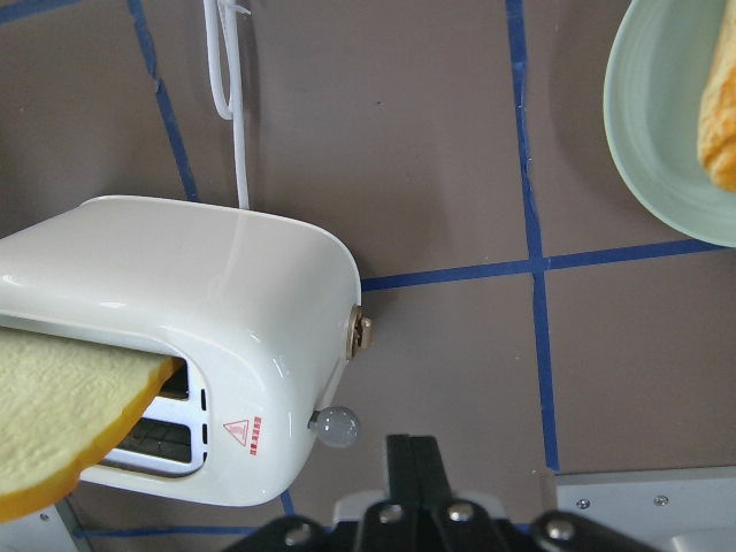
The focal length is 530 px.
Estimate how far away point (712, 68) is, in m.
0.30
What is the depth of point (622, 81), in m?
0.32
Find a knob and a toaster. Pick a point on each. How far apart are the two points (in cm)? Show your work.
Knob: at (339, 424), depth ≈ 28.0 cm
Toaster: at (194, 299), depth ≈ 26.7 cm
Offset in the image plane ≈ 9.8 cm
Depth offset = 28.0 - 26.7 = 1.3 cm
Total distance = √(offset in the image plane² + depth offset²) = √(9.8² + 1.3²) = 9.9 cm
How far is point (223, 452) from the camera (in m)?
0.28
